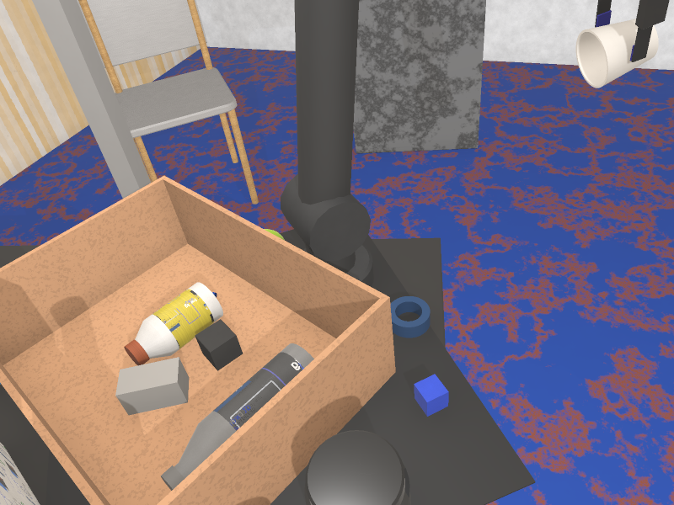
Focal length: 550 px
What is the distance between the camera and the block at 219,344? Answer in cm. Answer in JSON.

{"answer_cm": 62.1}

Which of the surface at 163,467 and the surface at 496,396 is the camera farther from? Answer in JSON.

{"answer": "surface at 496,396"}

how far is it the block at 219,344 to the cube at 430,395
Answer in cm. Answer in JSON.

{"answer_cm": 24.2}

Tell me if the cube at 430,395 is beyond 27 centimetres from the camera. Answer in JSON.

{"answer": true}

